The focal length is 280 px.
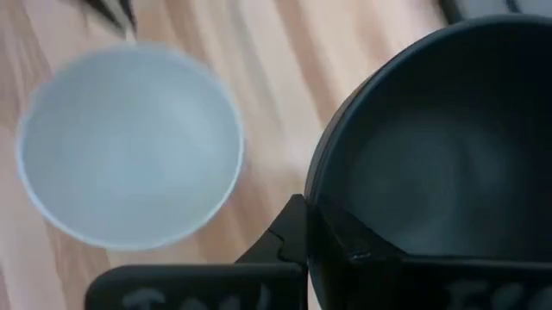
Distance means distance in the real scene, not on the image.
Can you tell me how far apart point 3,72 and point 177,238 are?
28.7 centimetres

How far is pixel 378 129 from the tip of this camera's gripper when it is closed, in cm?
5.6

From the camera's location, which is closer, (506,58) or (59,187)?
(506,58)

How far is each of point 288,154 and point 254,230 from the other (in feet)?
0.31

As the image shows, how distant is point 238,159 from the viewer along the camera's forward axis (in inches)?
8.69

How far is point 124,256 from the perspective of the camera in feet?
0.92

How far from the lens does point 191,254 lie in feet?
0.95

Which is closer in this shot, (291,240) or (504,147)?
(291,240)

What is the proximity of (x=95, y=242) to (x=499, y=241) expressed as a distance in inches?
9.66

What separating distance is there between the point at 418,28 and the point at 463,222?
333mm

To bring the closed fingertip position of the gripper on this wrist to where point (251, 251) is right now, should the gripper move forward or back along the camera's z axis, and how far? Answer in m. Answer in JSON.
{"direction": "back", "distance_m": 0.047}

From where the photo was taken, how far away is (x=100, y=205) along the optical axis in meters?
0.22

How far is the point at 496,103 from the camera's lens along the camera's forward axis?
0.14m

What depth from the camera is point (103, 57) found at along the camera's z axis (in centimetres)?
20.4

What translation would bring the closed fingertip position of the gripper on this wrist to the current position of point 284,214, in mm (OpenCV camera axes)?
(-9, -1, -25)

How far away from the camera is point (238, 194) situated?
0.31 m

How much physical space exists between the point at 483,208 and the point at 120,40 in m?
0.38

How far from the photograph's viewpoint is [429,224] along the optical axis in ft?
0.48

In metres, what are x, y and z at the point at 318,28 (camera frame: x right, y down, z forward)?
(0.054, -0.167, 0.362)

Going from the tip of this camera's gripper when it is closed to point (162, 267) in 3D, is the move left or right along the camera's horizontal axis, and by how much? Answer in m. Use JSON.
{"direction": "left", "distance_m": 0.025}

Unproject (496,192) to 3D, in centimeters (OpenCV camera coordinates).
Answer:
(11.7, 1.9, 14.8)

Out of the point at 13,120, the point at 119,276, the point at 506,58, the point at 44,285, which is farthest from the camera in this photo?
the point at 13,120

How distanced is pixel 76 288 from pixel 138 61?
0.750 ft

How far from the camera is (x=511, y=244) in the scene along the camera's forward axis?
0.476 feet

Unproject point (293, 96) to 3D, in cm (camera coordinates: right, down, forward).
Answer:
(2.0, -7.3, 34.0)

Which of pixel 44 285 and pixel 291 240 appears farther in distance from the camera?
pixel 44 285

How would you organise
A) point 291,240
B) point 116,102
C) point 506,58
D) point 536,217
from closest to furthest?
1. point 291,240
2. point 506,58
3. point 536,217
4. point 116,102
